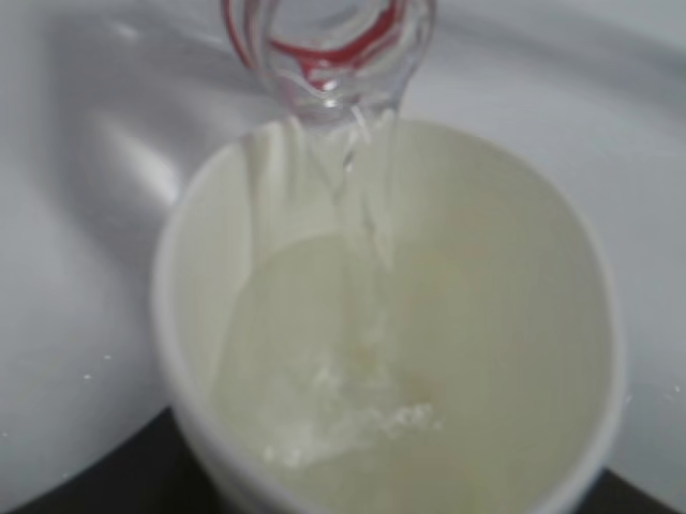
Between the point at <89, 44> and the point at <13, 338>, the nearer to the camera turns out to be the point at <13, 338>.
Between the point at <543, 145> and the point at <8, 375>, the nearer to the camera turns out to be the point at <8, 375>.
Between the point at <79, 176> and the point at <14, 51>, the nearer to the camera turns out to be the point at <79, 176>.
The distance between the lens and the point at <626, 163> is 10in.
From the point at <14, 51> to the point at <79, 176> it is 4in.
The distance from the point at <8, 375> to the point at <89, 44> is 8in.
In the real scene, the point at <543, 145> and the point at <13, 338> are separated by 9in, point to point.
